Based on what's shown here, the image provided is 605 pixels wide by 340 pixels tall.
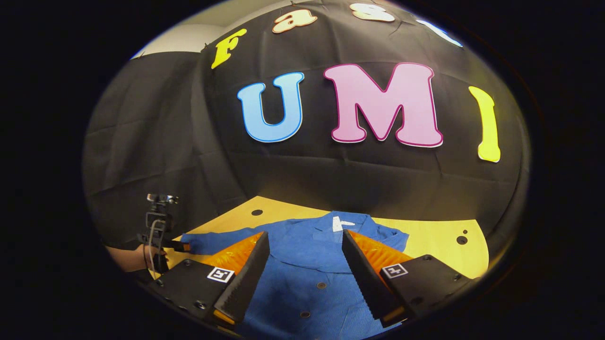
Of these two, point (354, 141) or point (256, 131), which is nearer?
point (354, 141)

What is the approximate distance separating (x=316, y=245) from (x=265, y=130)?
0.527m

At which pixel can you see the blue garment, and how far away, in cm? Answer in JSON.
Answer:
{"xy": [307, 269], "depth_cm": 31.6}

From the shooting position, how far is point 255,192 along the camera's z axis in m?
0.822

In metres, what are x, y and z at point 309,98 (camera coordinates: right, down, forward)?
(0.019, -0.295, 0.465)

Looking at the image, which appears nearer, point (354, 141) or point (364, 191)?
point (354, 141)

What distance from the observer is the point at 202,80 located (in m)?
0.542

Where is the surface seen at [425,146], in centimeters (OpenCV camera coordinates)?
(36.5, -9.5, 33.6)

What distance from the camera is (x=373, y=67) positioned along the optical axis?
0.316 metres

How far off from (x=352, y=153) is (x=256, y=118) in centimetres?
42.4

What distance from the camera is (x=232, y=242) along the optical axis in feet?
1.389

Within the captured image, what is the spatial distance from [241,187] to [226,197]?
12.2 centimetres

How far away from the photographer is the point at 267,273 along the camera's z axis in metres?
0.299

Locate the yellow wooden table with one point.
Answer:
(425,236)

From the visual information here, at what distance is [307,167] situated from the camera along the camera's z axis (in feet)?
1.930

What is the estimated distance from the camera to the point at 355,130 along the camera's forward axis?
0.437 metres

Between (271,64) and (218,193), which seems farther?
(218,193)

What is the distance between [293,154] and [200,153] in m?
0.552

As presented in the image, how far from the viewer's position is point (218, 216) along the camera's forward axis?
0.839m
